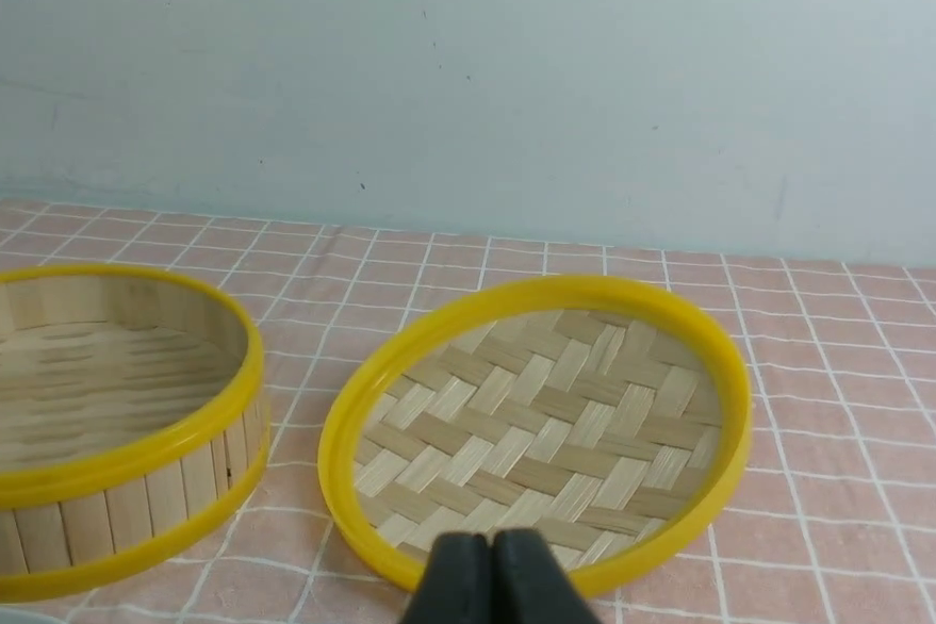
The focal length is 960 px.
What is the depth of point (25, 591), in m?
0.438
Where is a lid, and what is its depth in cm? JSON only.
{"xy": [543, 411], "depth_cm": 52.7}
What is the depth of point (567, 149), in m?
0.756
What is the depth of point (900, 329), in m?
0.680
